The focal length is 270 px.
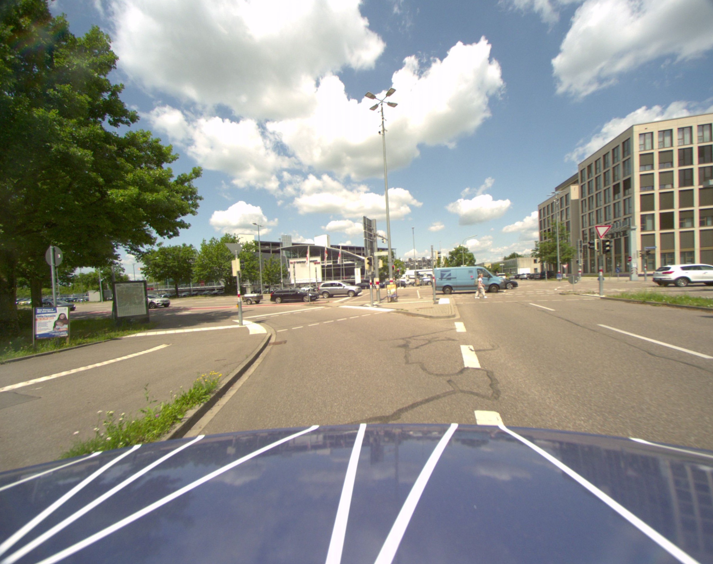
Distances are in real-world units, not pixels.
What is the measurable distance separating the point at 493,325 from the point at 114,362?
10.6 meters

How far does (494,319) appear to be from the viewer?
9604 mm

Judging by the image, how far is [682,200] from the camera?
149 feet

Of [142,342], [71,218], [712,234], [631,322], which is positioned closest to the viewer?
[631,322]

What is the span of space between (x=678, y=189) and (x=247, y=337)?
7208 centimetres

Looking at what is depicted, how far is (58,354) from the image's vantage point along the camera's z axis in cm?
775

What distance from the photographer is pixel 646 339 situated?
5.84 metres

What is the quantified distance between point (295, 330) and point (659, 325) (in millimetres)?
11675

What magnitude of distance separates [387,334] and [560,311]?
761 cm

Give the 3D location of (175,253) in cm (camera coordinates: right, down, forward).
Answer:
(-3462, -541, 5302)

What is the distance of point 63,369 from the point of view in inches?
247

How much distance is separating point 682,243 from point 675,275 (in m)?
43.3

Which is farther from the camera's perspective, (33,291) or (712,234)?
(712,234)

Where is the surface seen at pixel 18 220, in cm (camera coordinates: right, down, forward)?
(-1419, -254, 1184)

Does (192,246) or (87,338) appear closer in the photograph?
(87,338)

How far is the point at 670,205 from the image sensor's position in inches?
1805

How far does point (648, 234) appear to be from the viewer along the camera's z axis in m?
46.6

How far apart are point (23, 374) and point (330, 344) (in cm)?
666

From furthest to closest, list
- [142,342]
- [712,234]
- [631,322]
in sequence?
[712,234] → [142,342] → [631,322]

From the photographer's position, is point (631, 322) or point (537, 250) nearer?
point (631, 322)

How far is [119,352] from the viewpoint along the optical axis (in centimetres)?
785

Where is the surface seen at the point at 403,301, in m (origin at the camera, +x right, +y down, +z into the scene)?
(3.68, 1.50, 20.68)

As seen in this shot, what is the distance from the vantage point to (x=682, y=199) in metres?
45.7
